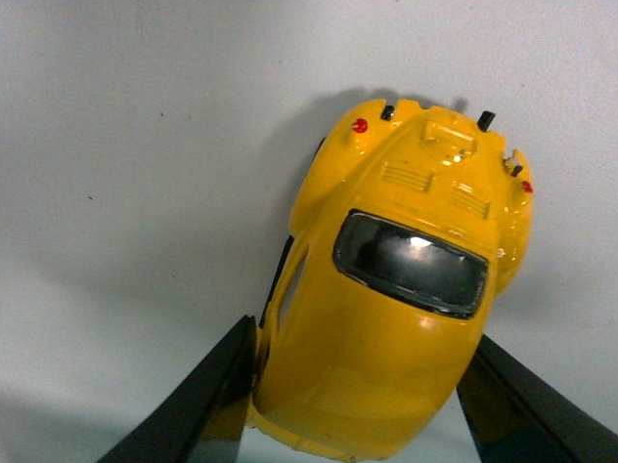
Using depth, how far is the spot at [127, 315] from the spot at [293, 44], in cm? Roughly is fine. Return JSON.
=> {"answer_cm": 11}
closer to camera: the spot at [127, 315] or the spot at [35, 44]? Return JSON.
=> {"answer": "spot at [35, 44]"}
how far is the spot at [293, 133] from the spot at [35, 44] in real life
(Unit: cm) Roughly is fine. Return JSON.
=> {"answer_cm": 7}
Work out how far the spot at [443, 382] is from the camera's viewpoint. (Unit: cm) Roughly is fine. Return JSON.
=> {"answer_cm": 7}
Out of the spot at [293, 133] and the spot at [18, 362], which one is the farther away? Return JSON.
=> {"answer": "spot at [18, 362]"}
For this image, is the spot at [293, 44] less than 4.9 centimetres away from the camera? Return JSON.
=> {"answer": false}
